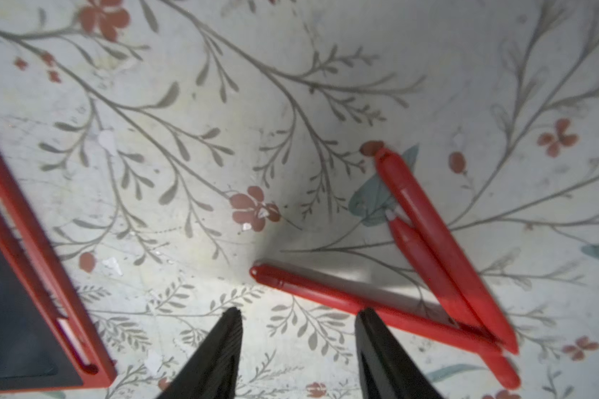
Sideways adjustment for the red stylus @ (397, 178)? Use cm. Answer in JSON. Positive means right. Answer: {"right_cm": 3.3}
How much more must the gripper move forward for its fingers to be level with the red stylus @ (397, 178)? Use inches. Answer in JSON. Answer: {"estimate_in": 0.6}
